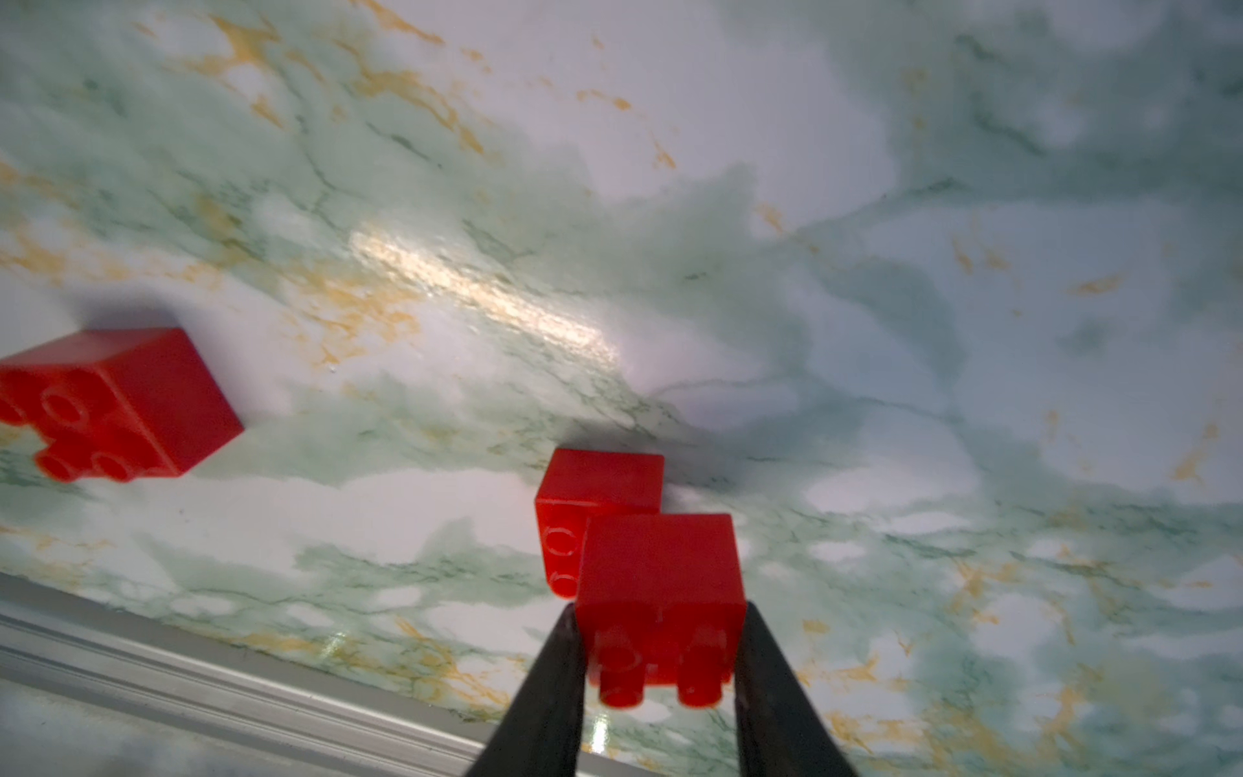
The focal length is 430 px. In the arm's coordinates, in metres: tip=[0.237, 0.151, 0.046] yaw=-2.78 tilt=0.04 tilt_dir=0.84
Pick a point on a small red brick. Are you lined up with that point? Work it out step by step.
Small red brick: pixel (661, 585)
Going straight down, the gripper lands at: (648, 628)
Gap right in the image: about 0.004 m
Gap up in the image: about 0.018 m
Image right, in the arm's axes = (cos(yaw), sin(yaw)) = (cos(-2.78), sin(-2.78)) = (-0.935, -0.354)
Image up, in the arm's axes = (-sin(yaw), cos(yaw)) = (0.354, -0.935)
Move = gap right * image right + gap up * image up = 0.004 * (-0.935, -0.354) + 0.018 * (0.354, -0.935) = (0.003, -0.018) m
Goal = tip + move = (0.237, 0.151) + (0.003, -0.018) = (0.240, 0.133) m
Distance to move = sqrt(0.003^2 + (-0.018)^2) = 0.018 m
Lined up (within 0.02 m)? 0.018 < 0.02, so yes
